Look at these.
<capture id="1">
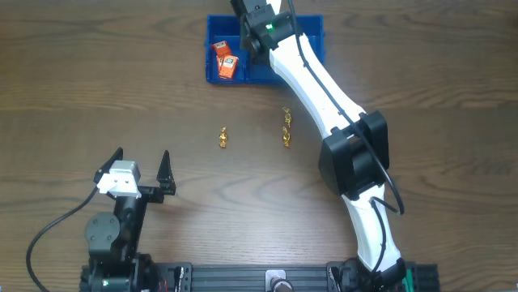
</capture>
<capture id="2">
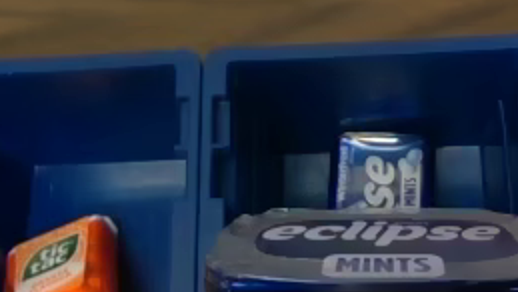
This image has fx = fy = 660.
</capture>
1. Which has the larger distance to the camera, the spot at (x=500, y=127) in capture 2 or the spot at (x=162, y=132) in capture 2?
the spot at (x=162, y=132) in capture 2
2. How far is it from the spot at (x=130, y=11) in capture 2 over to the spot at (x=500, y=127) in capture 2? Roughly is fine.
7 in
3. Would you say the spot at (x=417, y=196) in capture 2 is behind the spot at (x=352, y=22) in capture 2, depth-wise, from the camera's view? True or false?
false
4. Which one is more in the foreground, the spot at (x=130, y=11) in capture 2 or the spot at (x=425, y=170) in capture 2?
the spot at (x=425, y=170) in capture 2
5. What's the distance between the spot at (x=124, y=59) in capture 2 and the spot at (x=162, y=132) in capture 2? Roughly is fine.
2 in
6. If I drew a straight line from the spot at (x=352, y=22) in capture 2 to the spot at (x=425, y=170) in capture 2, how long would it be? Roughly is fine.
3 in
